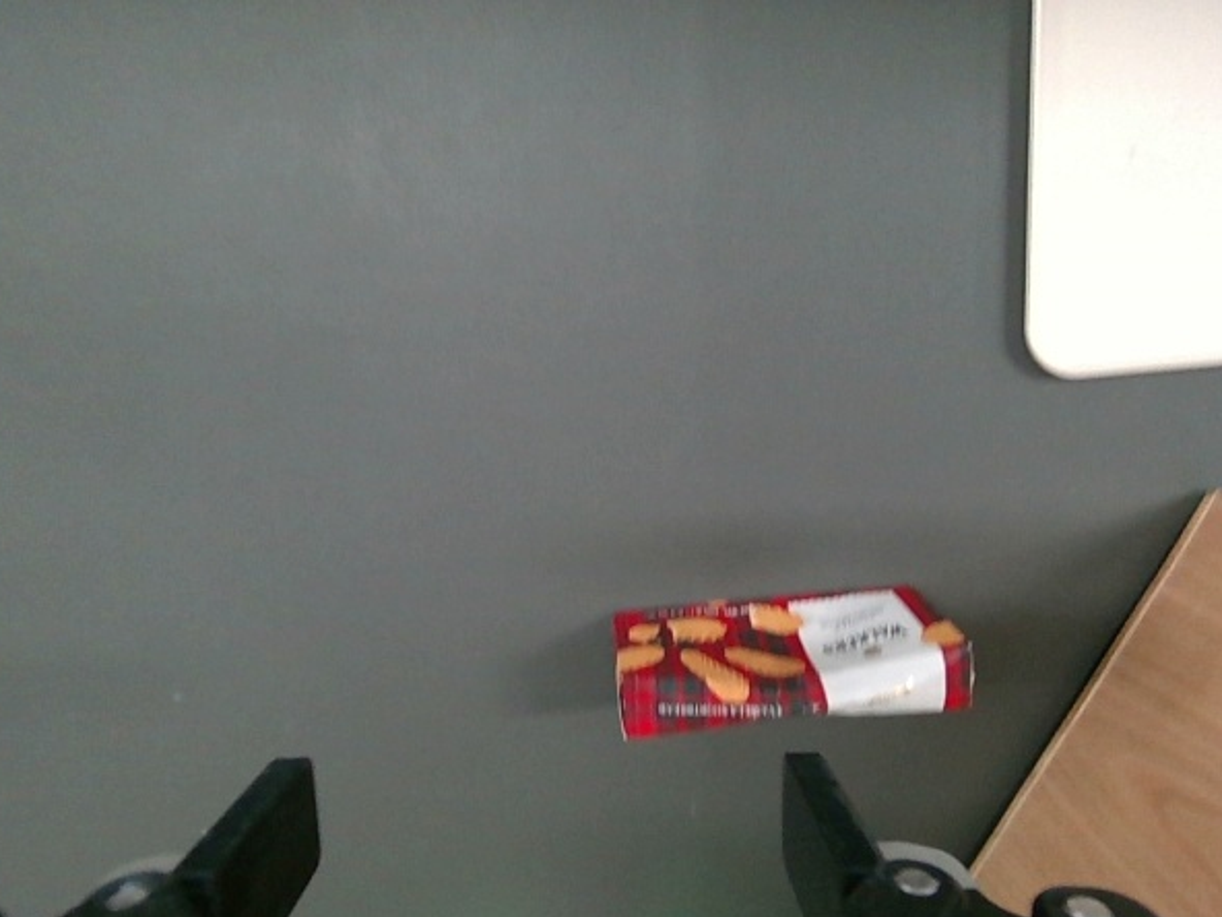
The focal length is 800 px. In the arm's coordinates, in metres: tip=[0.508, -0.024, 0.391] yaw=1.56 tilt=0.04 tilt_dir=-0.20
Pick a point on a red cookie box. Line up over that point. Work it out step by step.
Red cookie box: at (870, 651)
Where the gripper would land: (585, 468)
Gap right in the picture ≈ 0.174 m
Gap up in the picture ≈ -0.102 m
Picture right, in the arm's axes = (cos(yaw), sin(yaw)) = (cos(1.56), sin(1.56)) = (0.011, 1.000)
Picture up, in the arm's axes = (-sin(yaw), cos(yaw)) = (-1.000, 0.011)
Move = gap right × picture right + gap up × picture up = 0.174 × (0.011, 1.000) + (-0.102) × (-1.000, 0.011) = (0.104, 0.173) m
New position = tip + move = (0.508, -0.024) + (0.104, 0.173) = (0.612, 0.149) m
Distance to move = √(0.104² + 0.173²) = 0.202 m
Lined up before the move (within 0.02 m)? 0.202 ≥ 0.02, so no
